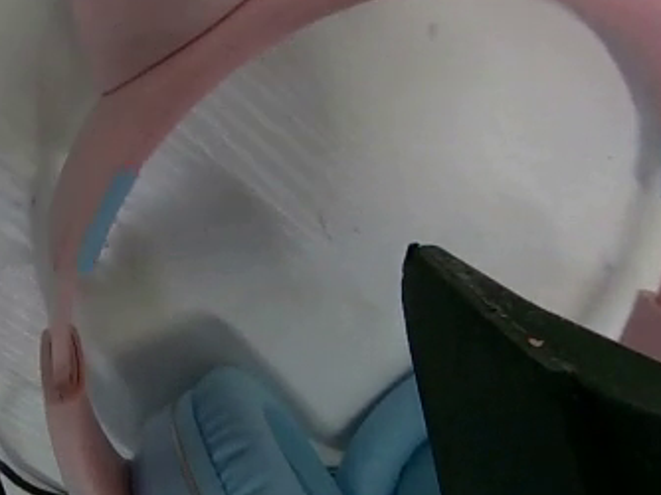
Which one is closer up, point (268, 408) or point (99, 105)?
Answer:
Point (99, 105)
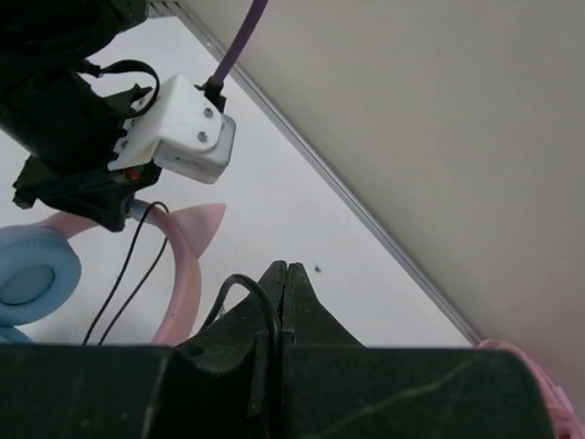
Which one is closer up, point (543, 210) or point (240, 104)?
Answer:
Point (543, 210)
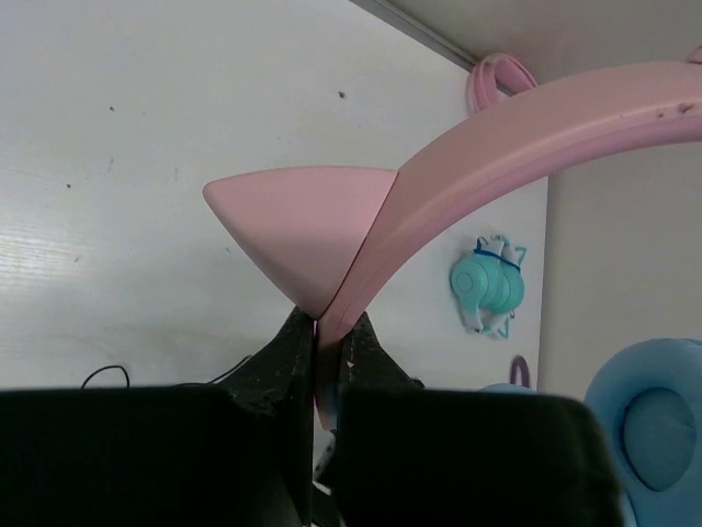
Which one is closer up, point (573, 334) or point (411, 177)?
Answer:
Point (411, 177)
